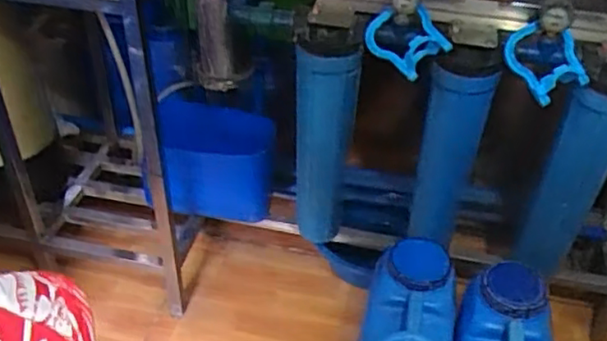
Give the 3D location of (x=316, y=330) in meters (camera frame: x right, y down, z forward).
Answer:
(0.032, 0.395, 1.605)

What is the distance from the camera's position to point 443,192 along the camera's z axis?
135.4 centimetres

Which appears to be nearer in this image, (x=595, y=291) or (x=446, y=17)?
(x=446, y=17)

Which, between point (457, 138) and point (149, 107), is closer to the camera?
point (457, 138)

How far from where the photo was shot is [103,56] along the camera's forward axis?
6.373 feet

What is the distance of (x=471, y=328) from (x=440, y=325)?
58 mm

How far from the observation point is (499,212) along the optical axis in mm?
1639

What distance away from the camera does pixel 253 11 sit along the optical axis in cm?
118.4

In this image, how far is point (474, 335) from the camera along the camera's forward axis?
1.192 meters

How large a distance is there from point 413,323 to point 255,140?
1.884 ft

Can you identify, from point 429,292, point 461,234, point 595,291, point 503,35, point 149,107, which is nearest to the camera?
point 503,35

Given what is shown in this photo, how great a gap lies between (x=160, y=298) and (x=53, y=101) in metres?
0.675

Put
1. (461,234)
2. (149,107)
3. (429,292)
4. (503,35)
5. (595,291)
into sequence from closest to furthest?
(503,35), (429,292), (149,107), (595,291), (461,234)

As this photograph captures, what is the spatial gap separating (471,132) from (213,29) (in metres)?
0.610

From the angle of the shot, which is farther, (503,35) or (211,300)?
(211,300)

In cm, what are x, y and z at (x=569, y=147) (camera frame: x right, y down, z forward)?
(47.5, -4.2, 116.6)

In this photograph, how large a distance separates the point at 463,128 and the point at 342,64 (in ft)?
0.864

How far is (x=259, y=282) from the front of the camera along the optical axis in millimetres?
1716

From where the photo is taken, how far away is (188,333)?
161.1cm

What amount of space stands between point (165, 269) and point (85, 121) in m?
0.638

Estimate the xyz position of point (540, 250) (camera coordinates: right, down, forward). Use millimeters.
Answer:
(472, 159, 1301)

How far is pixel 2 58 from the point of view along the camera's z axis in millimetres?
1381

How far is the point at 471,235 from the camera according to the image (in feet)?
5.760
